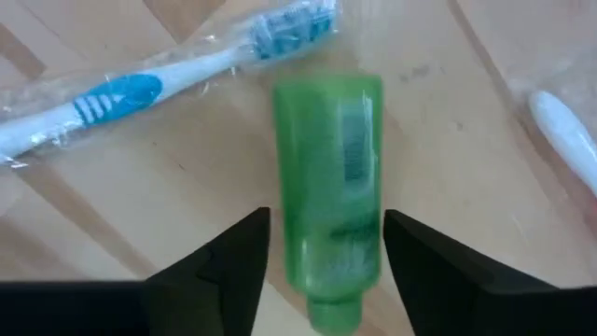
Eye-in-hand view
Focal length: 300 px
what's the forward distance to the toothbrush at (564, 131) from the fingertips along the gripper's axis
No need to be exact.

0.02 m

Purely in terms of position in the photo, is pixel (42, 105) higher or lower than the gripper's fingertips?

higher

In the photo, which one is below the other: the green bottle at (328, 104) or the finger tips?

the finger tips

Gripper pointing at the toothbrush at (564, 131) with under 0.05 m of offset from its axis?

no

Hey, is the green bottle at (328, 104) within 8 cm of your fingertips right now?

yes

